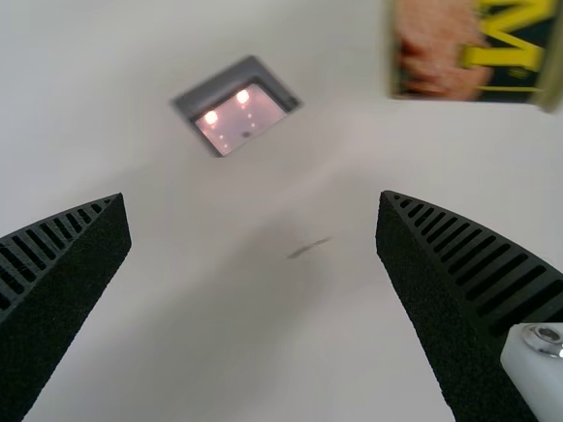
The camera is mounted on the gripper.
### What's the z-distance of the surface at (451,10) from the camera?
Approximately 0.104m

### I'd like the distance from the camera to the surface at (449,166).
Approximately 0.214m

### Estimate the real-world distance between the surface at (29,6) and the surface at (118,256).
Approximately 0.244m

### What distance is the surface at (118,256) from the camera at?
Approximately 0.127m

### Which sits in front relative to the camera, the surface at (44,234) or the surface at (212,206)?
The surface at (44,234)

